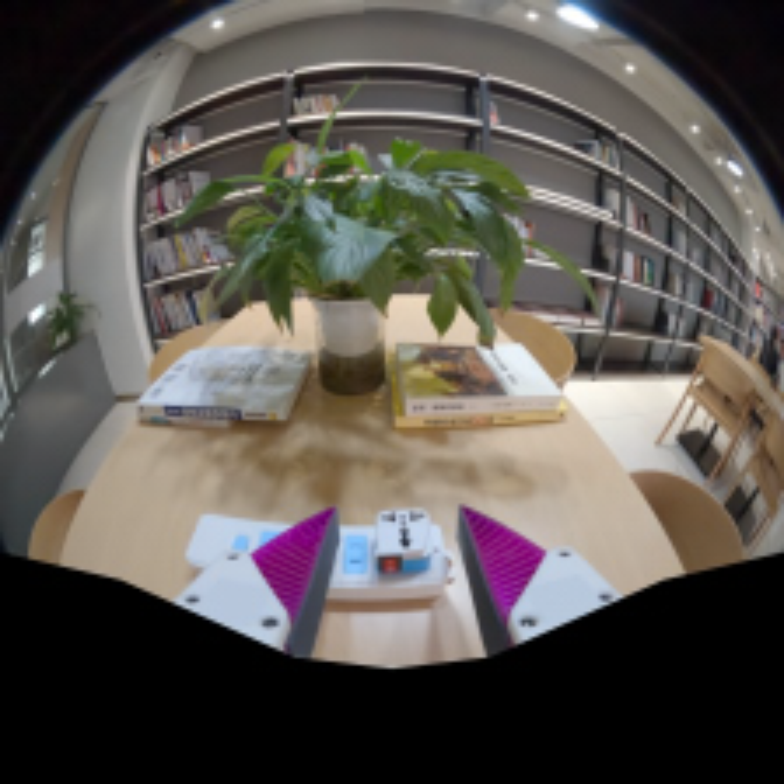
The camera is 23 cm above the work surface.
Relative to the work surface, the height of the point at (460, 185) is 26 cm.
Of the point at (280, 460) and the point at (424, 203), the point at (280, 460) is lower.
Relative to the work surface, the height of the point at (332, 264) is 20 cm.
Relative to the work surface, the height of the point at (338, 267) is 20 cm.
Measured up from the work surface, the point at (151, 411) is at 2 cm.
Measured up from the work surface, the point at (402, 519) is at 6 cm.
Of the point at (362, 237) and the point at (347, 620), the point at (347, 620) is lower.
